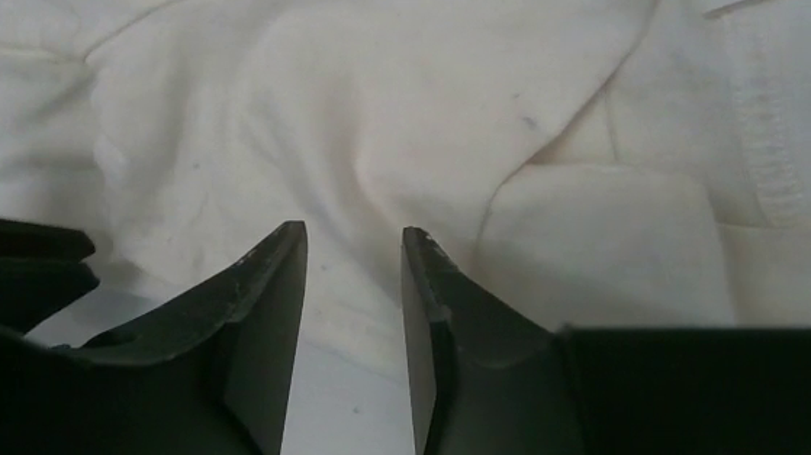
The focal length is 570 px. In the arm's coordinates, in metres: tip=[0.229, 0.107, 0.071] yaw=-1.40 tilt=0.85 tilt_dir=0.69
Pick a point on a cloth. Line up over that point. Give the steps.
Cloth: pixel (198, 35)
Spot straight below the gripper: (426, 206)
Error right in the picture ~ -0.103 m
Error up in the picture ~ 0.058 m
Picture right, in the arm's axes = (cos(yaw), sin(yaw)) = (cos(-1.40), sin(-1.40)) = (0.170, -0.985)
Picture up, in the arm's axes = (-sin(yaw), cos(yaw)) = (0.985, 0.170)
Move = error right * picture right + error up * picture up = -0.103 * (0.170, -0.985) + 0.058 * (0.985, 0.170) = (0.040, 0.111) m
Goal = tip + move = (0.229, 0.107) + (0.040, 0.111) = (0.269, 0.218) m
Length of the move = sqrt(0.040**2 + 0.111**2) = 0.118 m
Lined up before moving (within 0.02 m)? 0.118 >= 0.02, so no
